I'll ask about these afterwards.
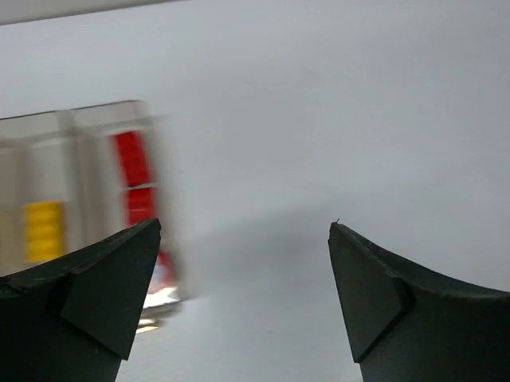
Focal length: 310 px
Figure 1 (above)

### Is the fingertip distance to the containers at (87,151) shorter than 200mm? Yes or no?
No.

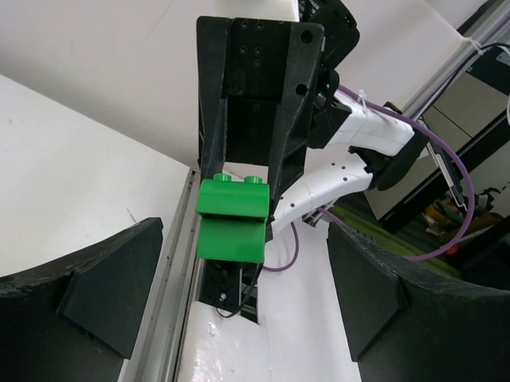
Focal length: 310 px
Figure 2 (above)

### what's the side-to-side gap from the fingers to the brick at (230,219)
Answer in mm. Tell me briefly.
Looks like 6mm to the left.

